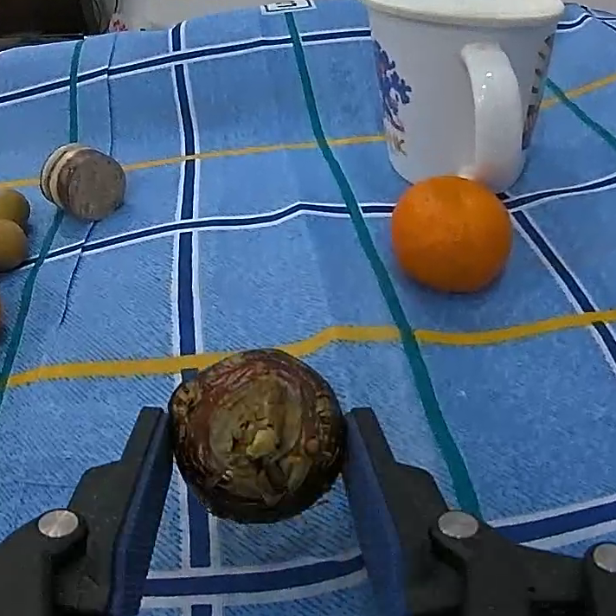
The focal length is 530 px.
Suppose the dark brown-purple fruit near [258, 425] leans over sideways onto the orange near [451, 230]. Which side of the dark brown-purple fruit near [258, 425] should be propped, right or left, camera's view?

right

In a mirror-image copy of the picture, is the dark brown-purple fruit near [258, 425] farther left than the white mug near [465, 42]?

no

If a horizontal line sweeps down the photo from its top edge, which would it touch first, the orange near [451, 230] or the dark brown-purple fruit near [258, 425]?

the orange

If this photo were rotated 180 degrees, which would then sit nearer the bottom edge, the orange near [451, 230] or the white mug near [465, 42]?

the white mug

If a second camera were placed far out along the first camera's view direction, facing back at it, which object would it see as closer, the dark brown-purple fruit near [258, 425] or the white mug near [465, 42]?

the white mug

With only the camera's flash as light, would the dark brown-purple fruit near [258, 425] receive more flash light than the white mug near [465, 42]?

yes

